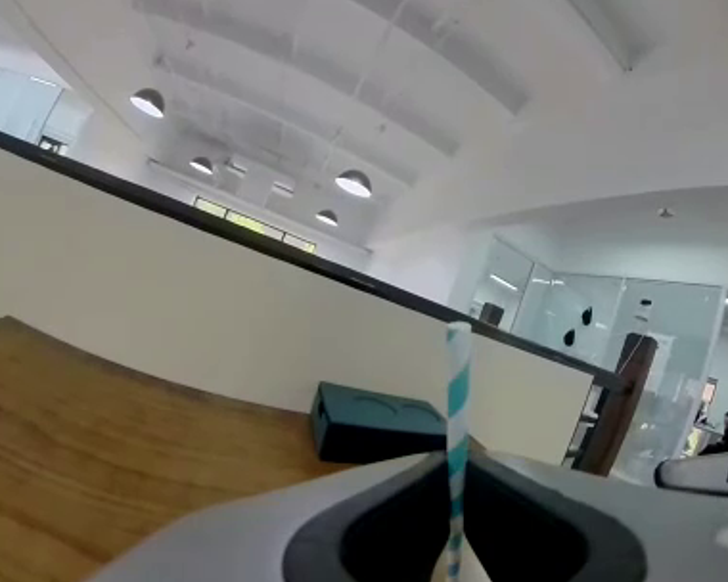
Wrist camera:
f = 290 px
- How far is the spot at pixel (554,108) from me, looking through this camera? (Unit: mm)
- 2302mm
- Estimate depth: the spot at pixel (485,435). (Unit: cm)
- 66.2cm
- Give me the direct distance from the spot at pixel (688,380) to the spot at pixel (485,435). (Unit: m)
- 3.349m
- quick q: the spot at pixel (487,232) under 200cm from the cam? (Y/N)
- N
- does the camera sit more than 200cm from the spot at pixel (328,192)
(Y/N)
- Y
